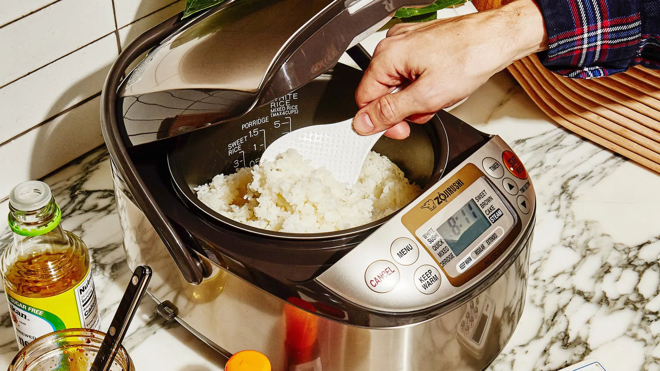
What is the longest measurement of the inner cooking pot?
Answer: 8.0 in
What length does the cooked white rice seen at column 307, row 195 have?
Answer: 6.0 in
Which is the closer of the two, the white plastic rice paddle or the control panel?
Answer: the control panel
